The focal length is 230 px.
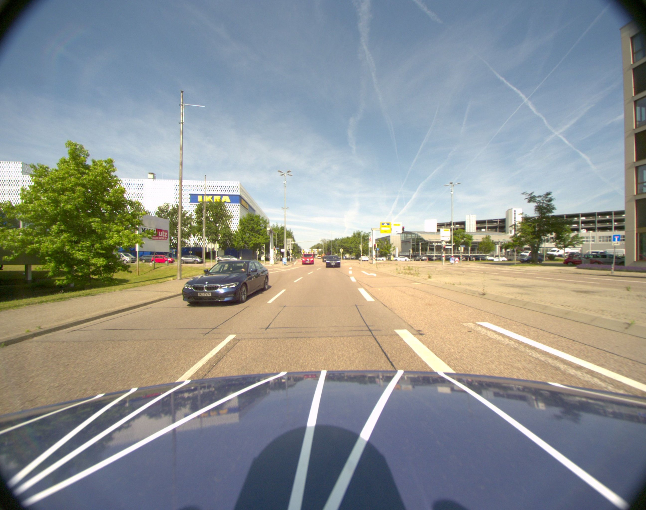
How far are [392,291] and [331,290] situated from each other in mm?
2713

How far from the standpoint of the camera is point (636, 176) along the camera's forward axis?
24.2 metres

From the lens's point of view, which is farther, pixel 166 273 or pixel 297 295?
pixel 166 273

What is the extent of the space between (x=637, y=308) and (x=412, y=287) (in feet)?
21.2

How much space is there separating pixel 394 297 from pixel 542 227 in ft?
137

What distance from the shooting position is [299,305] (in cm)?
763

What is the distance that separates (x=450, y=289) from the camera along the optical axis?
31.4 ft

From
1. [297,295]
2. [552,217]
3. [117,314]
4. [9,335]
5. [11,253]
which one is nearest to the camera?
[9,335]

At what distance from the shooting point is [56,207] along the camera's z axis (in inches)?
438

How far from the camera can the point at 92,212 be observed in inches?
518

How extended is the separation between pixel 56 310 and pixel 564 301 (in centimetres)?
1478

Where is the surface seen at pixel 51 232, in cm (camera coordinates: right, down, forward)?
(-1558, -142, 1296)

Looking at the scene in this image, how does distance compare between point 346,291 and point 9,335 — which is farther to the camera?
point 346,291

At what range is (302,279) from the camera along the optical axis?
1588cm

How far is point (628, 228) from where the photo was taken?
24.4m

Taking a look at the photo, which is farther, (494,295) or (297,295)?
(297,295)

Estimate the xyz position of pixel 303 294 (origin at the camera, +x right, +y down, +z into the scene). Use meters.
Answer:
(-0.90, 1.59, 9.74)

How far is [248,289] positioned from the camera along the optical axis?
810 cm

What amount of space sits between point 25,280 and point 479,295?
131 ft

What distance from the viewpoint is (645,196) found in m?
23.3

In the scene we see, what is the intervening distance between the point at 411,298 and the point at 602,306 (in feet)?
15.6

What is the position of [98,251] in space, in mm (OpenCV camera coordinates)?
(-12609, -315, 12660)

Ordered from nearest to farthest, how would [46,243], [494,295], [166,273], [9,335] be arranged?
[9,335] < [494,295] < [46,243] < [166,273]
